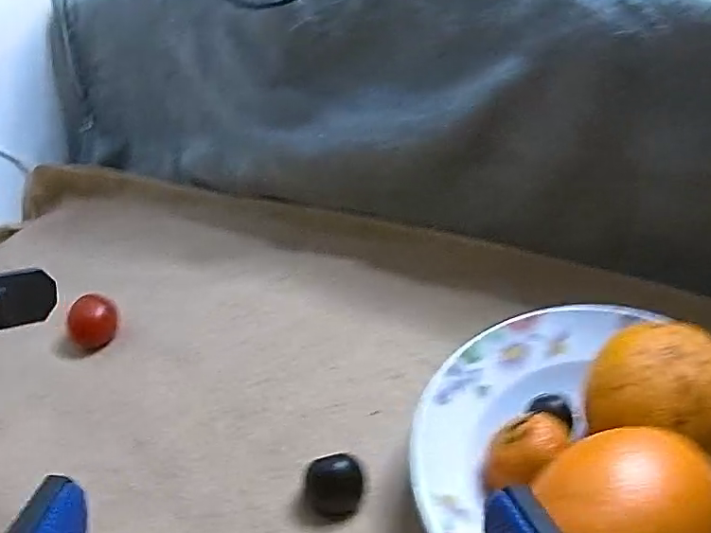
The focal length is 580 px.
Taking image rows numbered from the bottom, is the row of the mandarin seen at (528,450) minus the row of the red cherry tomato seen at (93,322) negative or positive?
Negative.
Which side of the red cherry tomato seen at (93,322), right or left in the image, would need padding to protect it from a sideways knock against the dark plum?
Right.
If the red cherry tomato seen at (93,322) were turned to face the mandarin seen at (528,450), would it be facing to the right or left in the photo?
Right.
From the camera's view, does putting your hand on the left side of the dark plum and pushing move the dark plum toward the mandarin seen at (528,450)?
Yes.
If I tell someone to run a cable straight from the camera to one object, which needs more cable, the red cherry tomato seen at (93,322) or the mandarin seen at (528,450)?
The red cherry tomato.
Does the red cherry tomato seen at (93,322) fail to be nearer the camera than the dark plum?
Yes.
